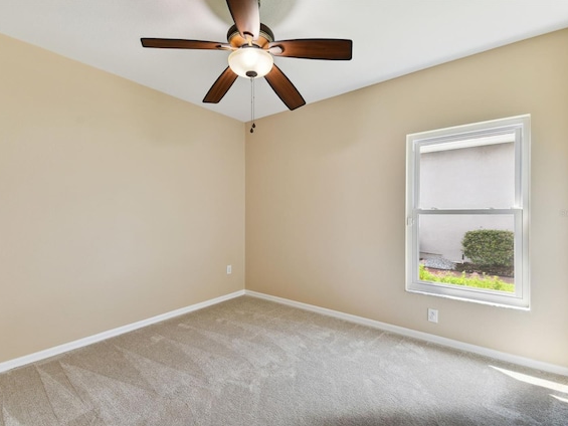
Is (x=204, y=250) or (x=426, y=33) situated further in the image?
(x=204, y=250)

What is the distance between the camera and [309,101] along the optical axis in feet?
11.6

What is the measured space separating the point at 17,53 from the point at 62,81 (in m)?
0.32

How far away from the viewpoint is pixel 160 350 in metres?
2.54

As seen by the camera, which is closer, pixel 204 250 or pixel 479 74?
pixel 479 74

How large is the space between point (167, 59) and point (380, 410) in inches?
123

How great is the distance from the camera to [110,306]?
2817 mm

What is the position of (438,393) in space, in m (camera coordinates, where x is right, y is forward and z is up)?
(1.03, 2.00, -1.21)

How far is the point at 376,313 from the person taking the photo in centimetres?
310

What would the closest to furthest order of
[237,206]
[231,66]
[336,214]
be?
[231,66]
[336,214]
[237,206]

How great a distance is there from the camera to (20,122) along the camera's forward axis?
226 cm

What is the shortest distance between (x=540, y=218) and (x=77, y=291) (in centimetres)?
388

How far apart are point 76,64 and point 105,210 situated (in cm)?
132

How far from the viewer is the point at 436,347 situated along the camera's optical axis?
2.66 metres

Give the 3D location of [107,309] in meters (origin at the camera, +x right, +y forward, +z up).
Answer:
(-1.72, 2.79, -0.94)

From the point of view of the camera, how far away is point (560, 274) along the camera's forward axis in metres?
2.23

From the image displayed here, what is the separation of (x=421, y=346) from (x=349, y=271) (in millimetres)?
967

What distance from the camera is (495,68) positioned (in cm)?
247

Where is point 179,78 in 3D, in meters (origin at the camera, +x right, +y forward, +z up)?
(-1.05, 2.90, 1.34)

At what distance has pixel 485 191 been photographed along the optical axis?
2595mm

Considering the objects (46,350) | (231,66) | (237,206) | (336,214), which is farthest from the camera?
(237,206)

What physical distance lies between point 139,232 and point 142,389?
157 centimetres

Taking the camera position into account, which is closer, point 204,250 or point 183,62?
point 183,62
